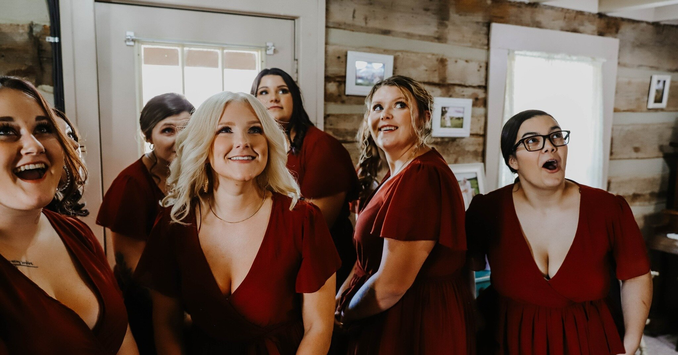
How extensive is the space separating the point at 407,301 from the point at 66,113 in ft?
5.86

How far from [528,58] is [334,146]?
2046 millimetres

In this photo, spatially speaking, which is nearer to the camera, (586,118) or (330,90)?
(330,90)

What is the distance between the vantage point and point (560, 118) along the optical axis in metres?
3.57

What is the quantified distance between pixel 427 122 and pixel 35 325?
4.68ft

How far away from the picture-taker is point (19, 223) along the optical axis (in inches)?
38.7

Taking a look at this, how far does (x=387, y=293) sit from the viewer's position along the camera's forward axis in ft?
5.05

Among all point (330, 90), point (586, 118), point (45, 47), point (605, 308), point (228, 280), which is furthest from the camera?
point (586, 118)

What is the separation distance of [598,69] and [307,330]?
3.42m

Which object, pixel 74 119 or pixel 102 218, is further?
pixel 74 119

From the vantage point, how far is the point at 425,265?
158 cm

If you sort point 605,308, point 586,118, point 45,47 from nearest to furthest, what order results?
point 605,308
point 45,47
point 586,118

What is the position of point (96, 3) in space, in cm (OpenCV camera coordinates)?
(-118, -84, 210)

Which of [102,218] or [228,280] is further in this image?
[102,218]

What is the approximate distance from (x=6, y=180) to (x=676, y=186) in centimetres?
457

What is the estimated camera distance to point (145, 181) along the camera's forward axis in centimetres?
171

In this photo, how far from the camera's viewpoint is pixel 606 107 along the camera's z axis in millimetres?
3594

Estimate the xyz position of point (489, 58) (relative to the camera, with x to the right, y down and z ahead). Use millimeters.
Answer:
(1092, -864, 3139)

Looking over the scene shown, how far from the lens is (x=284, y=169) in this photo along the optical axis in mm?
1424

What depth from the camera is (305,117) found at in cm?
218

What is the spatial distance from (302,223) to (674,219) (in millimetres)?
3693

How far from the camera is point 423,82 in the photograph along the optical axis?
2975 mm

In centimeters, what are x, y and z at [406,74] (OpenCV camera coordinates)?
(45, -69, 289)
